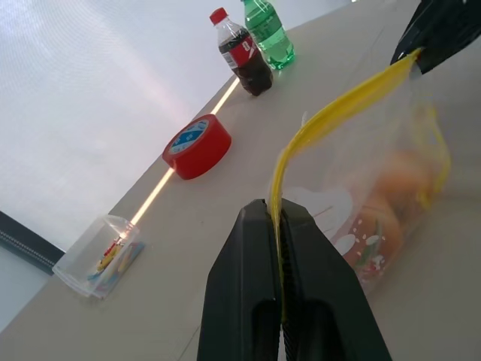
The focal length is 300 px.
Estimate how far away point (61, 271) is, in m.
0.40
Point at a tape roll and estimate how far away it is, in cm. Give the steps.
Pixel: (201, 144)
Edges: (175, 170), (221, 124)
Apparent size = √((221 - 175)² + (170 - 124)²) = 65 px
Actual size ≈ 10.1 cm
Depth = focal length · actual size / apparent size = 300 · 10.1 / 65 = 46.6 cm
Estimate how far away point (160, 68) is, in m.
0.82
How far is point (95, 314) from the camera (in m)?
0.35
